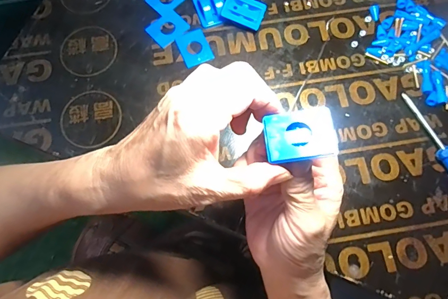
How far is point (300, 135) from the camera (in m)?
0.23
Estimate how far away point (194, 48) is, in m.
0.38
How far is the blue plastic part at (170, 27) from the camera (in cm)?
39.3
